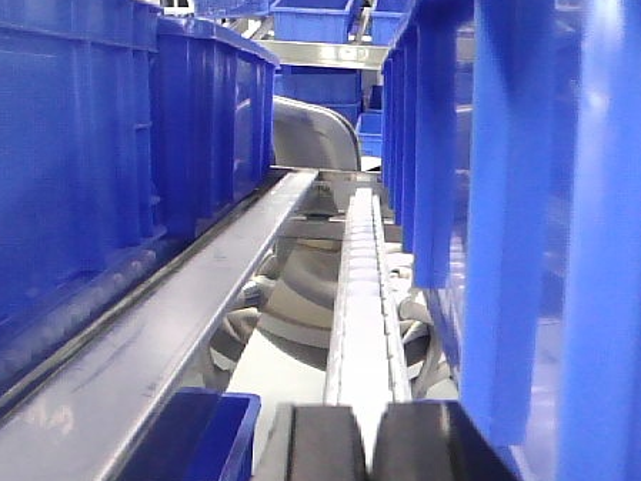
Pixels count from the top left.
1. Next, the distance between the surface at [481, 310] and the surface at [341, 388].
Around 163 millimeters.
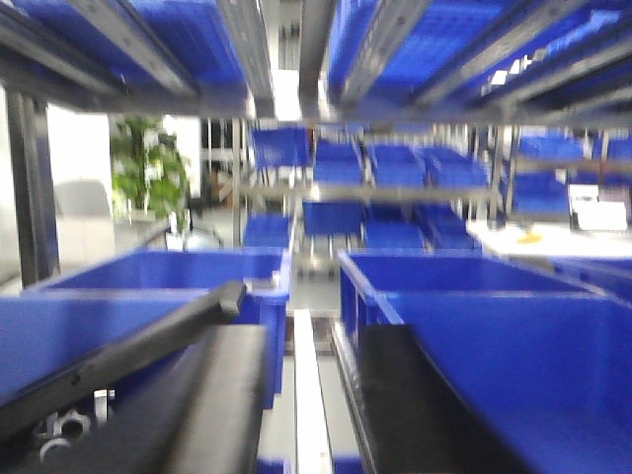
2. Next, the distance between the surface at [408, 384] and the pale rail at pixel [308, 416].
Around 647 millimeters.
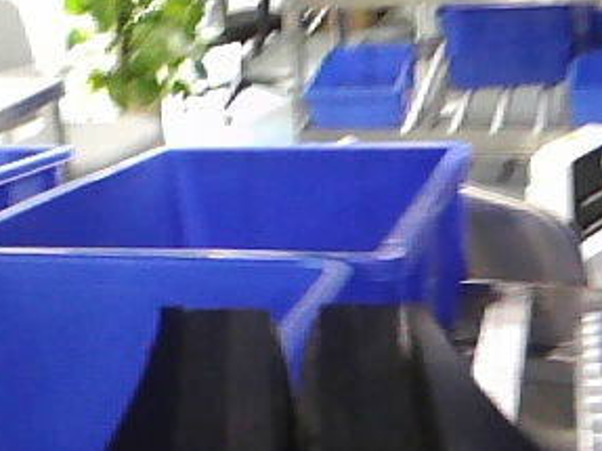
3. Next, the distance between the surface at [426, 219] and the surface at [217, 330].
Around 685 millimeters.
